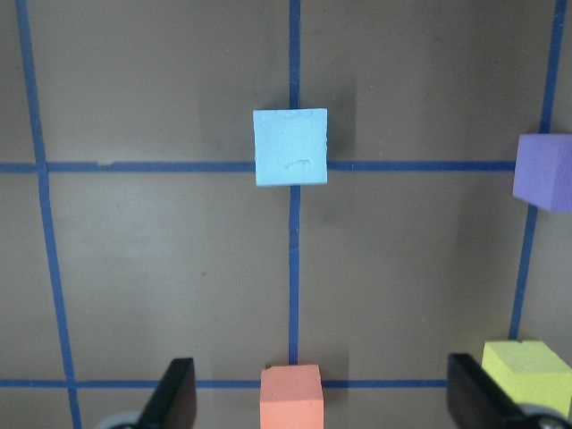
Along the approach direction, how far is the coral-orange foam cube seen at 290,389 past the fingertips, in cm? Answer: Still 23.1 cm.
